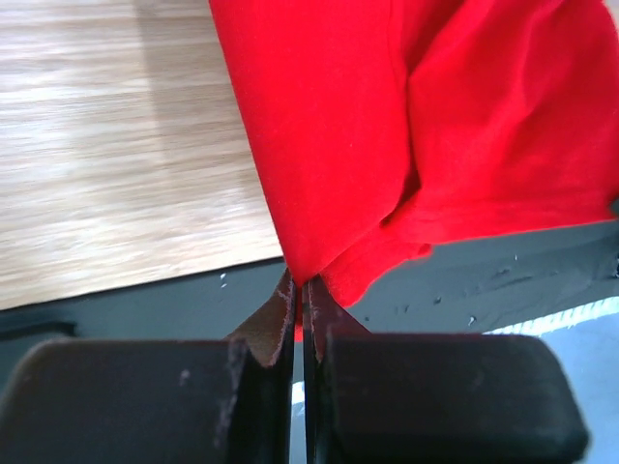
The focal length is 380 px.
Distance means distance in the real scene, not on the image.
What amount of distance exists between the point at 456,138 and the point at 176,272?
0.555ft

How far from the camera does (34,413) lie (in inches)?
1.19

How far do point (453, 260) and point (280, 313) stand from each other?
0.659ft

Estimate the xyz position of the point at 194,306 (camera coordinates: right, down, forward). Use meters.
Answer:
(-0.069, 0.044, 0.227)

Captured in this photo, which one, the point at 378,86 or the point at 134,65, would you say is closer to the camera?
the point at 134,65

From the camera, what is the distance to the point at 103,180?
18.2 cm

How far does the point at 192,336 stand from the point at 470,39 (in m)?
0.230

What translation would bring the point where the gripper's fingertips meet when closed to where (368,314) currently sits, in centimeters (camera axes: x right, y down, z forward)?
(4.5, 3.9, 11.9)

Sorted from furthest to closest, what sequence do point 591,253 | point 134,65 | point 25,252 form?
point 591,253, point 25,252, point 134,65

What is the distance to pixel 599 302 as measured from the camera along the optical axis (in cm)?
34.6

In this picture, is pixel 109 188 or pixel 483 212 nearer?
pixel 109 188

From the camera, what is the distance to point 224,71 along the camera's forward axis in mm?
176

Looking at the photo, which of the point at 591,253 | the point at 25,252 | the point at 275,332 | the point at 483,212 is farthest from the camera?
the point at 591,253

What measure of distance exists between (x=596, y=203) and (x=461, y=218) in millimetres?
67

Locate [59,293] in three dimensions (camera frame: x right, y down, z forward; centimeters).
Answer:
(-13.4, 3.2, 20.1)

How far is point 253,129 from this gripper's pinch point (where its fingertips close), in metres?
0.073

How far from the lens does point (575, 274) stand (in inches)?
12.47

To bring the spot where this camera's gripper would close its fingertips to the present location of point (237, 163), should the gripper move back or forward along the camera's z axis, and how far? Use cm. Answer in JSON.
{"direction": "forward", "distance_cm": 4.8}

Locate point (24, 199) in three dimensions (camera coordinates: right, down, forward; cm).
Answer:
(-13.4, -1.6, 17.6)

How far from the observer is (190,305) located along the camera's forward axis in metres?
0.225

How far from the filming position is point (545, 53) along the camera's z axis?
0.206 meters

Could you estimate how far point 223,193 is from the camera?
203mm

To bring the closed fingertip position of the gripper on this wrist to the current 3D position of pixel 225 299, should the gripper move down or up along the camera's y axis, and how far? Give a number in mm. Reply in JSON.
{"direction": "down", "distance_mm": 21}

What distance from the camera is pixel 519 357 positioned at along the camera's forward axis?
34 millimetres

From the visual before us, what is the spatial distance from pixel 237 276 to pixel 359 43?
0.142m

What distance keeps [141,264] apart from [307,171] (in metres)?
0.105

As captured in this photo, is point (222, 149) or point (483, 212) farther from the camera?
point (483, 212)
